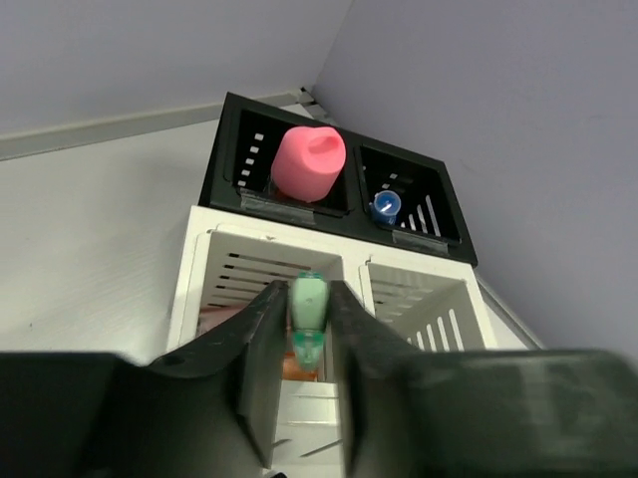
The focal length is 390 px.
Measure the straight-line distance from the joined black container at (224, 159) to pixel (50, 416). Tell me briefly.

They're about 20.6 centimetres apart.

What's the distance between pixel (354, 273) and the white slatted container at (195, 259)? Tell me briefly.

It comes to 8.2 centimetres.

Find the depth of the joined black container at (224, 159). Tell me briefly.

Close to 22.5 centimetres.

